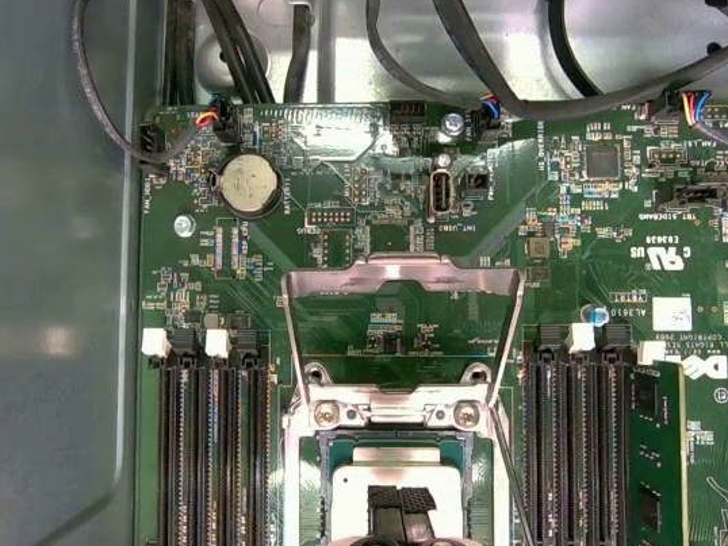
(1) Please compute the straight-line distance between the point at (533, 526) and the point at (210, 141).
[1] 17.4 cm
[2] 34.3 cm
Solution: 1
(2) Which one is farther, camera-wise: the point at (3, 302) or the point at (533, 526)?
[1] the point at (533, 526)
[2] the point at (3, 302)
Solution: 1
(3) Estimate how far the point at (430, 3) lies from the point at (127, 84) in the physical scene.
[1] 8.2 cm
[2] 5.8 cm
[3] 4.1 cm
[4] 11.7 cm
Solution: 4
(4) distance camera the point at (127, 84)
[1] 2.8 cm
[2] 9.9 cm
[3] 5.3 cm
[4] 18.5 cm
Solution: 4
